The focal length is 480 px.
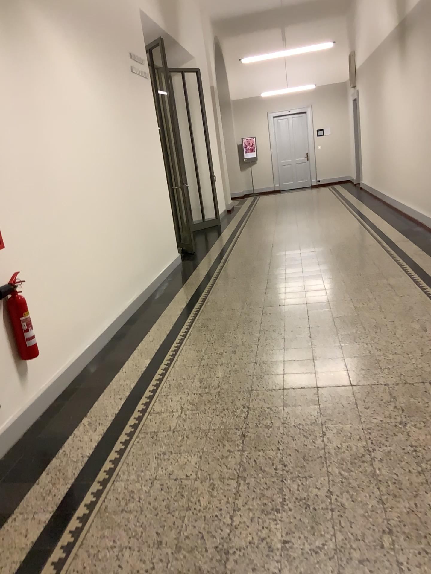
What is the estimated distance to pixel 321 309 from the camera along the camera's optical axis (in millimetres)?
4191

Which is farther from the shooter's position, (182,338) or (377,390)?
(182,338)

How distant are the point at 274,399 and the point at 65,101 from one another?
2.83m

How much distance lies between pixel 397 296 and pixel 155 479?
2.86 m

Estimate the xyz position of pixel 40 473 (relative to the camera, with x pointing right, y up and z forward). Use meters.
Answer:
(-0.88, -0.98, 2.42)

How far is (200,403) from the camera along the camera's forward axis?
9.50 feet

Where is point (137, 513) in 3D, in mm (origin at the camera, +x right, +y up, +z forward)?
(-332, -997, 2043)

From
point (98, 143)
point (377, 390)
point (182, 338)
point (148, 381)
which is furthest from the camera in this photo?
point (98, 143)

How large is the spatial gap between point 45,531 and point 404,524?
1451 mm

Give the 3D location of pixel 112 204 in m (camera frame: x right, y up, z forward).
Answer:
(-0.98, 0.74, 4.58)

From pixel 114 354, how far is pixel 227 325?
98cm

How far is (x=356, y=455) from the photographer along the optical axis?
2.20 m

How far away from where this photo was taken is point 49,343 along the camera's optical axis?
3.24 metres

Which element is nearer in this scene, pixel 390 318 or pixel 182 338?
pixel 390 318

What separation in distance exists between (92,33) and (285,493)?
14.5 ft

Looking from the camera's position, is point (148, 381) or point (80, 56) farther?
point (80, 56)

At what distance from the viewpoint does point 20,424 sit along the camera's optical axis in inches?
111

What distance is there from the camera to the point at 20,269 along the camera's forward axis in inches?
117

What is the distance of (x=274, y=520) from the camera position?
74.7 inches

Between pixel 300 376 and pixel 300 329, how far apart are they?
2.67ft

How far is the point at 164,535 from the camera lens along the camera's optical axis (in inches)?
74.9

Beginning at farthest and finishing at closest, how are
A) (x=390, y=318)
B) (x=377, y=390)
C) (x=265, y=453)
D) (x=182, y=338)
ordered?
(x=182, y=338)
(x=390, y=318)
(x=377, y=390)
(x=265, y=453)

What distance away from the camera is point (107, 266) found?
4332mm
